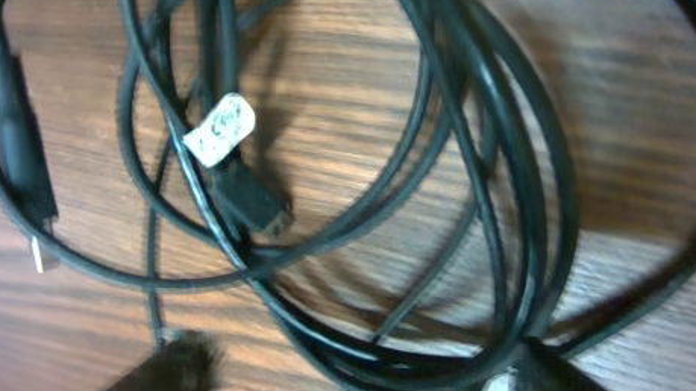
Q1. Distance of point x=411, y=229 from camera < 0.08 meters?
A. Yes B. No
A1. B. No

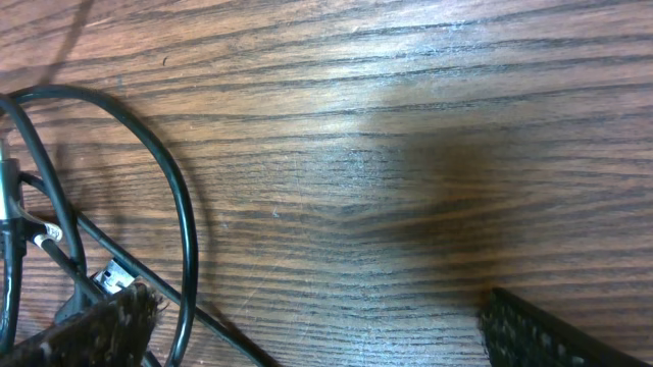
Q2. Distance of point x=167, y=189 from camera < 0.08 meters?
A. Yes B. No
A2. B. No

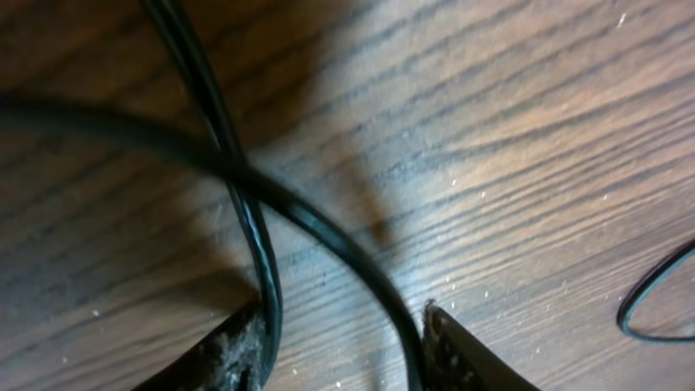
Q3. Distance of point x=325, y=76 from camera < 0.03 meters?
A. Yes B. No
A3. B. No

